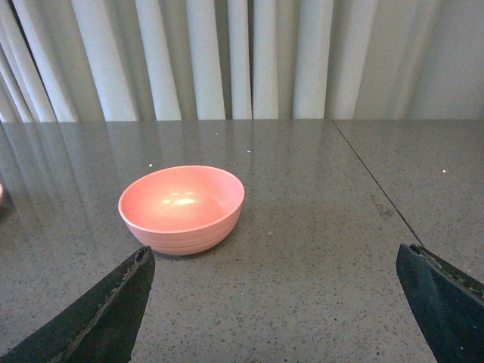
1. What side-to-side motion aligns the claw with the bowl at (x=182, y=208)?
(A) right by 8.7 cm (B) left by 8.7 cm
(B) left by 8.7 cm
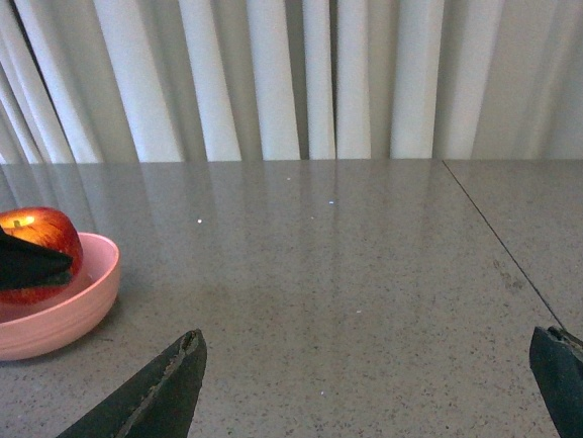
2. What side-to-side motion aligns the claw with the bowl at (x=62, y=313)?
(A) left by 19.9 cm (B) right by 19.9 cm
(A) left by 19.9 cm
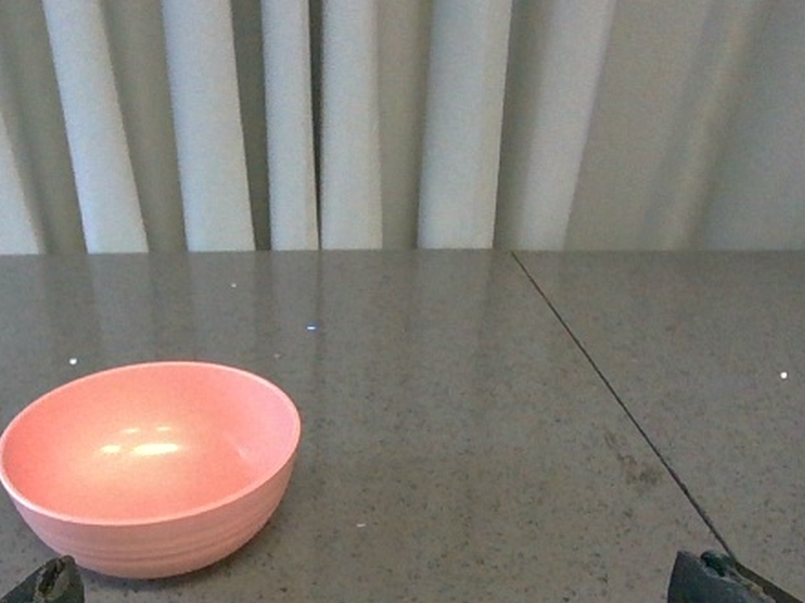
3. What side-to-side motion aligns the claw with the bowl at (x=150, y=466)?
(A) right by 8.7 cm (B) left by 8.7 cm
(B) left by 8.7 cm
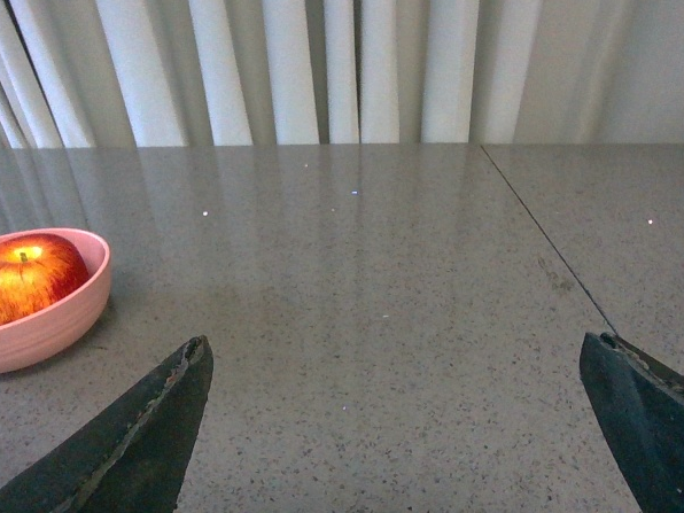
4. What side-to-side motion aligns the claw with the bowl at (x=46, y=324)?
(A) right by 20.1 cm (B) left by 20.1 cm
(B) left by 20.1 cm
